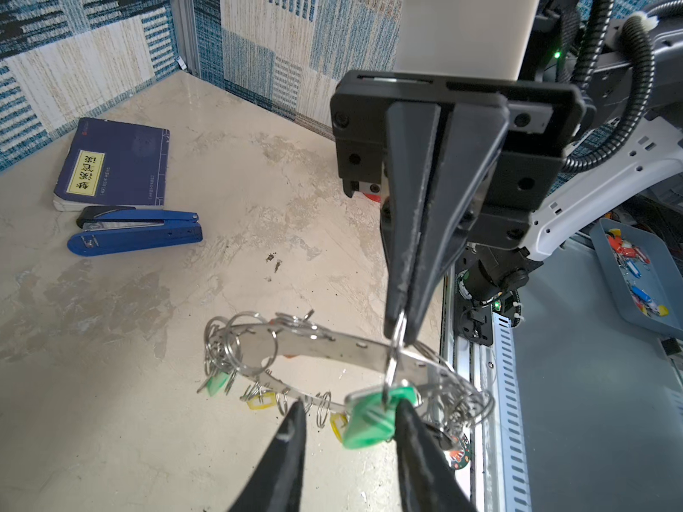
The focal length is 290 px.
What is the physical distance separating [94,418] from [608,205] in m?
0.635

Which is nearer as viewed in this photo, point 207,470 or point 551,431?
point 207,470

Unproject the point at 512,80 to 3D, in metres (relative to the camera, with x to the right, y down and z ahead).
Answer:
(0.076, -0.073, 0.122)

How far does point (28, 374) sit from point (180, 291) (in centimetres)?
15.9

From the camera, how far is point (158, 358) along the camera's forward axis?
359mm

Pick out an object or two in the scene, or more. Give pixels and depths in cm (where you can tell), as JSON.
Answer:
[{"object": "flat grey metal disc", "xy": [333, 348]}, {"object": "navy book", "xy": [115, 163], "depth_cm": 47.7}, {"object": "blue stapler", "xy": [134, 231], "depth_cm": 40.5}]

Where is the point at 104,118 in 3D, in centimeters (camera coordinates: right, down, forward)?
(-44.2, -24.1, 54.3)

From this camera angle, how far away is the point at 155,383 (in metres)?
0.345

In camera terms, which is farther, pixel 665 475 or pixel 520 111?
pixel 665 475

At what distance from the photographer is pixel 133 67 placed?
0.601m

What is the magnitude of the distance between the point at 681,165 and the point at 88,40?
2.844 ft

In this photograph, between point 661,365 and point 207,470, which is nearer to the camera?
point 207,470

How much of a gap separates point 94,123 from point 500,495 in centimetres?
82.0

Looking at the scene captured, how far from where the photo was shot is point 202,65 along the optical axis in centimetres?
73.0

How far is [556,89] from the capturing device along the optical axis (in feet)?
0.359

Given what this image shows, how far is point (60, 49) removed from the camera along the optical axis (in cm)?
46.9

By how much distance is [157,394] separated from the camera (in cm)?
34.0

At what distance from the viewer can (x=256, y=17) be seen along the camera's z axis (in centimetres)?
61.5
